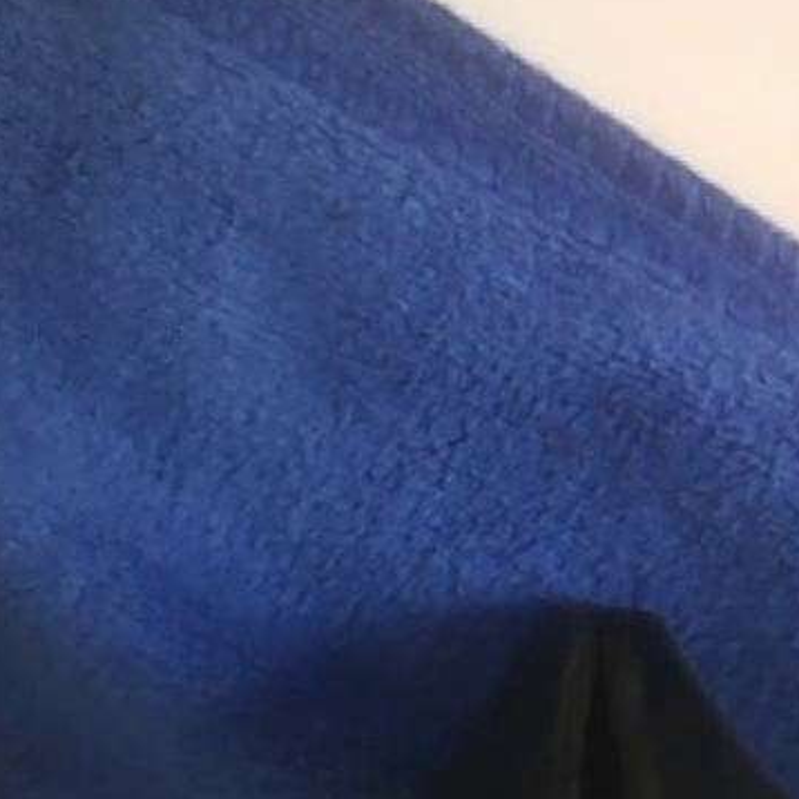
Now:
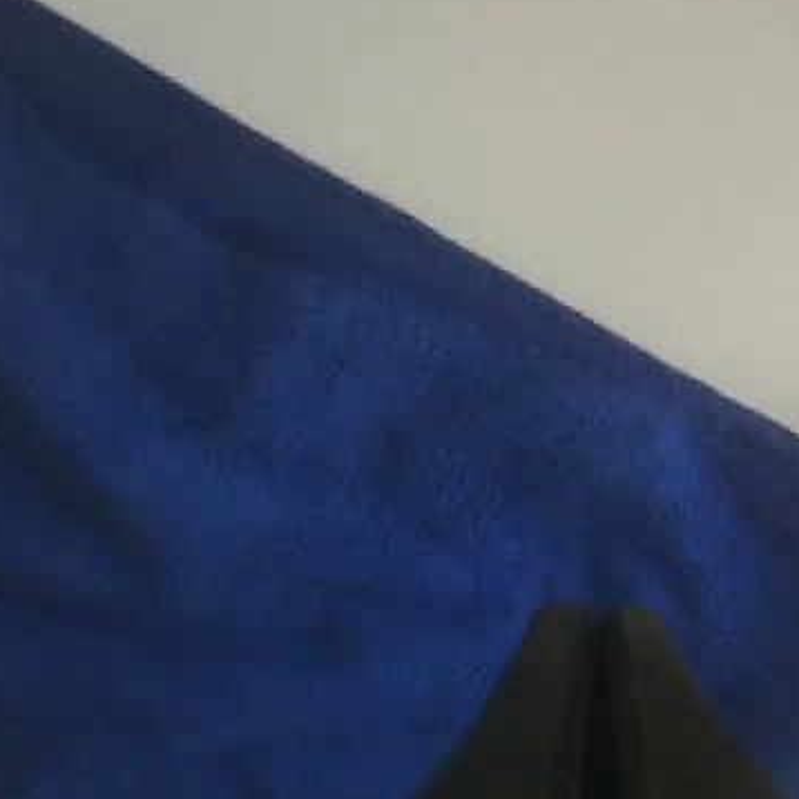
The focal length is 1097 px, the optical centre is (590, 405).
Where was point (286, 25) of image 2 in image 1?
out of view
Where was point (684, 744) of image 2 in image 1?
on the gripper
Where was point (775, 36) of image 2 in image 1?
out of view
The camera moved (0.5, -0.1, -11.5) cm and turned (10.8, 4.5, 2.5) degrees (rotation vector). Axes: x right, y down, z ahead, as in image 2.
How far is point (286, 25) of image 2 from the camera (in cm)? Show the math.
In image 1: out of view, so can't triangulate
Estimated depth ≈ 25.6 cm
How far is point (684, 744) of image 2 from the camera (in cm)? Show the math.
In image 1: it moves with the camera, so can't triangulate
Estimated depth ≈ 8.8 cm
